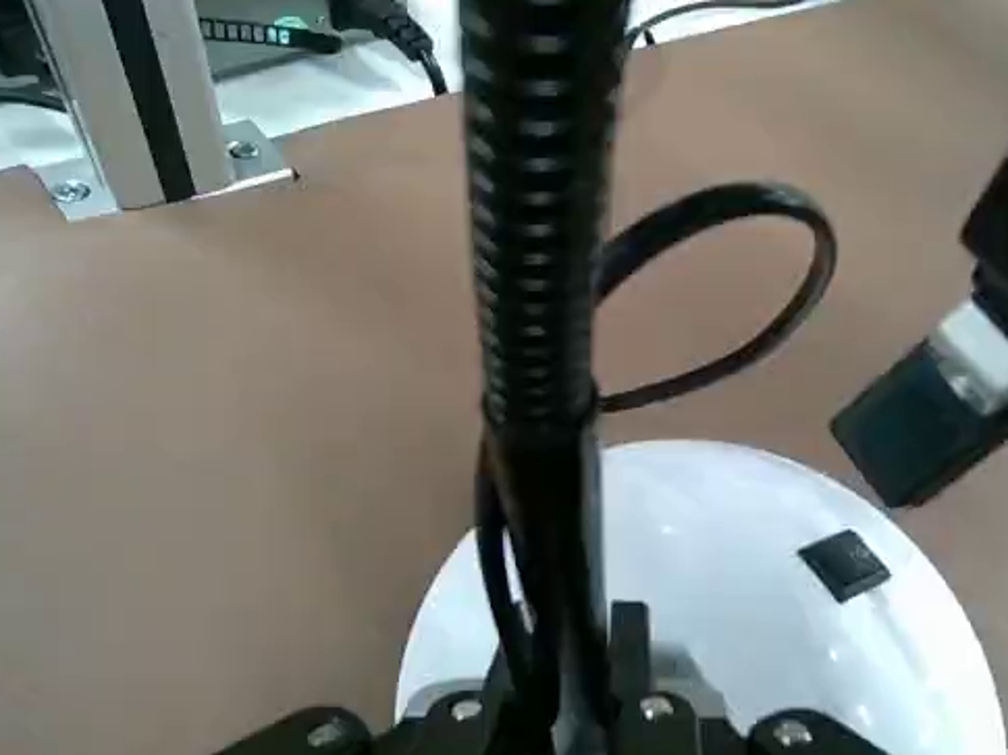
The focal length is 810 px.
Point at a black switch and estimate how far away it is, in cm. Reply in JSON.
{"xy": [846, 564], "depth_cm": 20.4}
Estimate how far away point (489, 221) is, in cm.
6.2
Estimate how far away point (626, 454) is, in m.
0.23
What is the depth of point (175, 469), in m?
0.22
